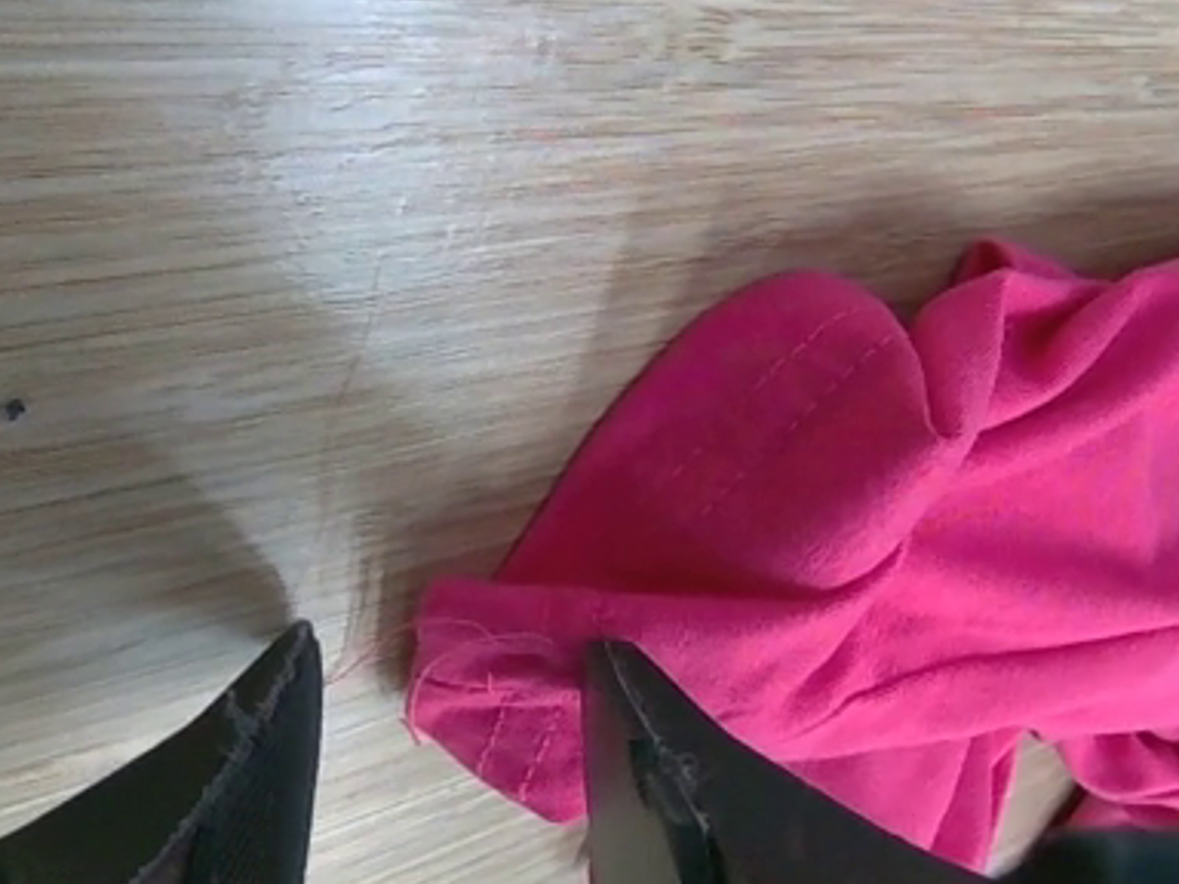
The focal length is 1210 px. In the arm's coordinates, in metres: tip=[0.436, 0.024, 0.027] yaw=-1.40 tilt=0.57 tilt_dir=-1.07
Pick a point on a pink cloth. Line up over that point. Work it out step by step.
Pink cloth: at (1134, 517)
Spot straight below the gripper: (415, 595)
Gap right in the picture ≈ 0.126 m
Gap up in the picture ≈ -0.024 m, after correcting for the viewing angle (in raw pixels, the point is above the landing spot)
Picture right, in the arm's axes = (cos(yaw), sin(yaw)) = (cos(-1.40), sin(-1.40)) = (0.170, -0.985)
Picture up, in the arm's axes = (-sin(yaw), cos(yaw)) = (0.985, 0.170)
Move = gap right × picture right + gap up × picture up = 0.126 × (0.170, -0.985) + (-0.024) × (0.985, 0.170) = (-0.002, -0.128) m
New position = tip + move = (0.436, 0.024) + (-0.002, -0.128) = (0.434, -0.104) m
Distance to move = √((-0.002)² + (-0.128)²) = 0.128 m
Lined up before the move (within 0.02 m)? 0.128 ≥ 0.02, so no
